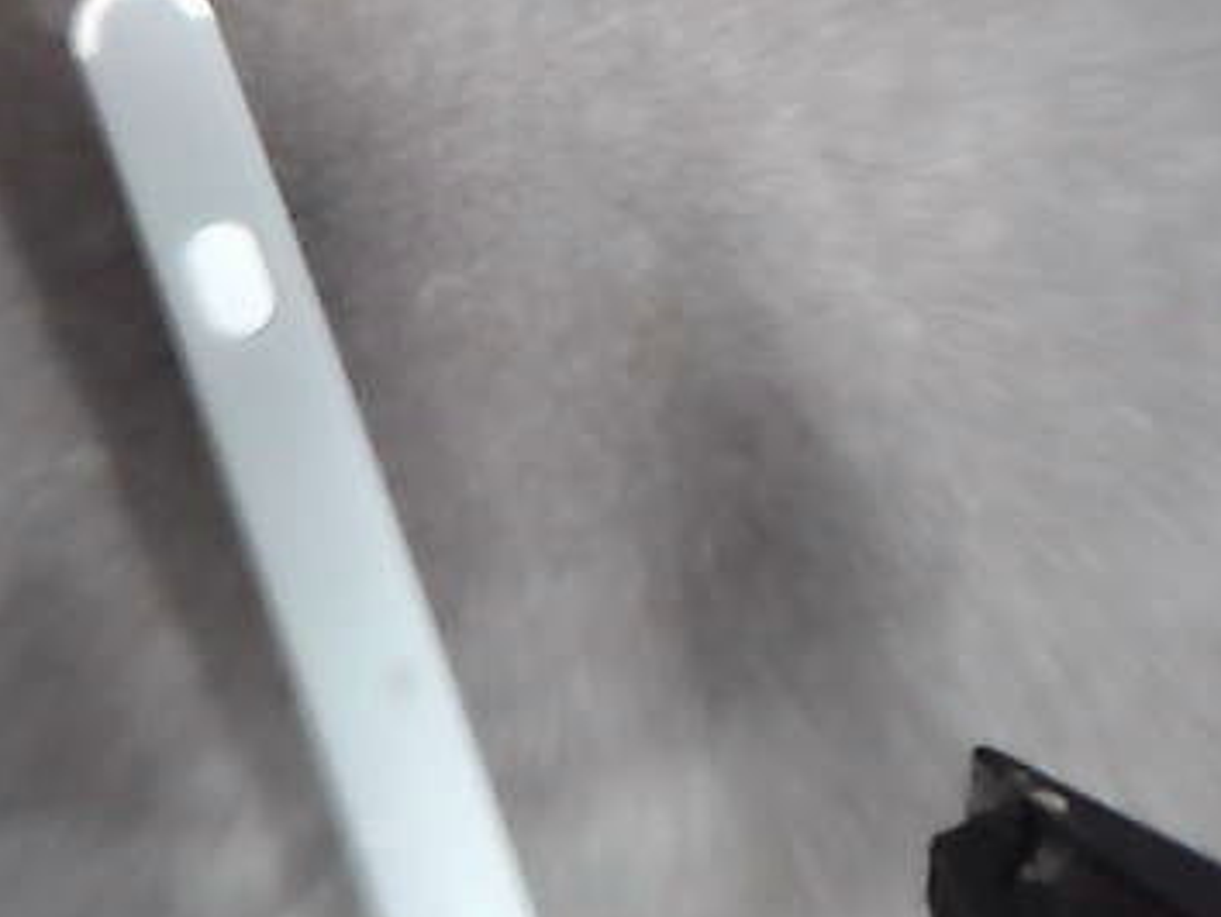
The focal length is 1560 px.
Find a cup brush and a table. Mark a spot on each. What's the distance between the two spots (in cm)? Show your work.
Cup brush: at (301, 522), depth ≈ 19.8 cm
Table: at (960, 349), depth ≈ 22.9 cm
Offset across the image ≈ 9.7 cm
Depth offset = 22.9 - 19.8 = 3.1 cm
Distance = √(offset across the image² + depth offset²) = √(9.7² + 3.1²) = 10.2 cm
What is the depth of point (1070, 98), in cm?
24.0
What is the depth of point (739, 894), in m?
0.209
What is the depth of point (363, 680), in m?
0.196
